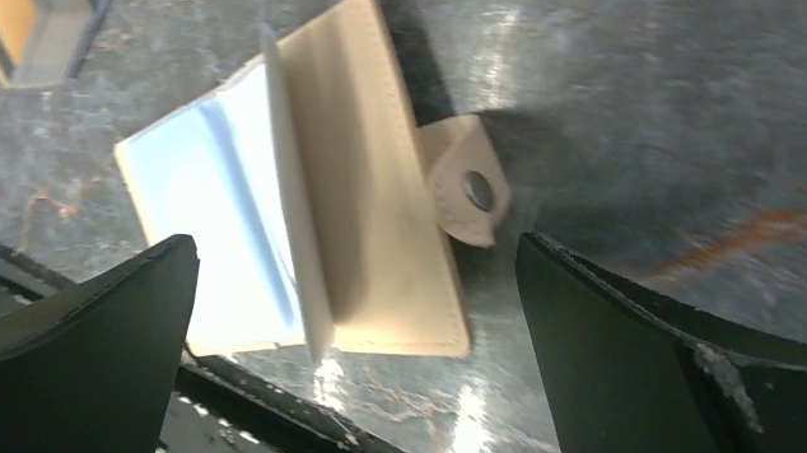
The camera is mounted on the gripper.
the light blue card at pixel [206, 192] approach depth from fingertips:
0.050 meters
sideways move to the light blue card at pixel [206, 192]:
0.059 meters left
